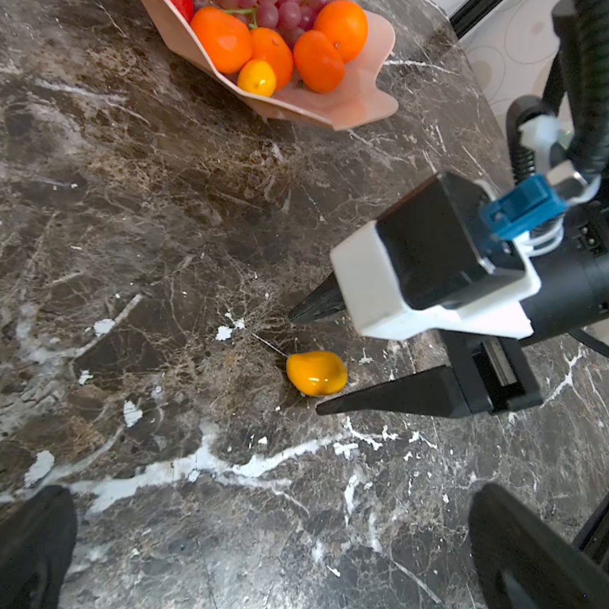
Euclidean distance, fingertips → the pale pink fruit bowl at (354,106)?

28.0 cm

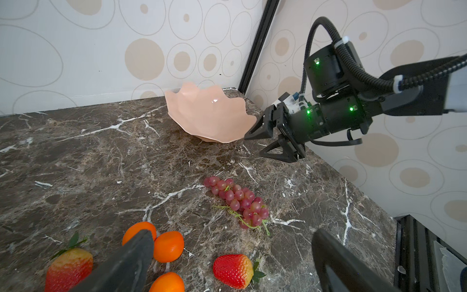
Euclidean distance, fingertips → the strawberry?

18.6 cm

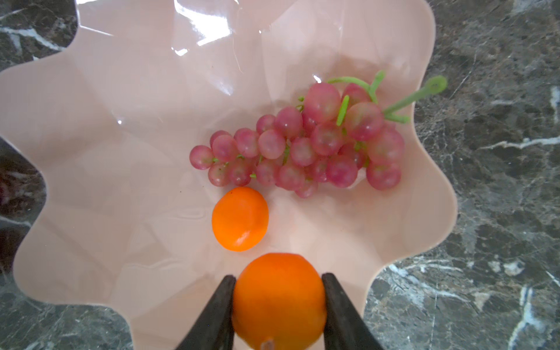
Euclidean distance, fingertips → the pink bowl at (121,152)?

14.4 cm

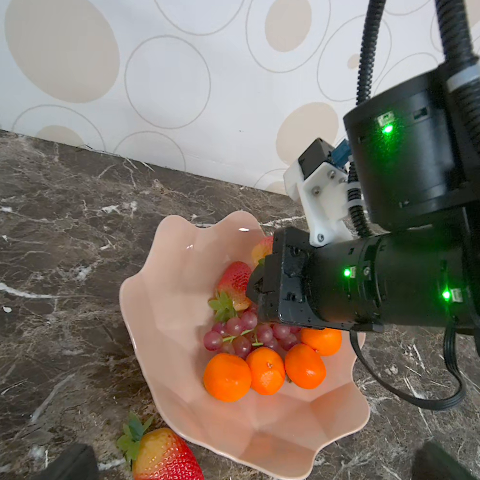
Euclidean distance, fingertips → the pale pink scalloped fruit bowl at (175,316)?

23.8 cm

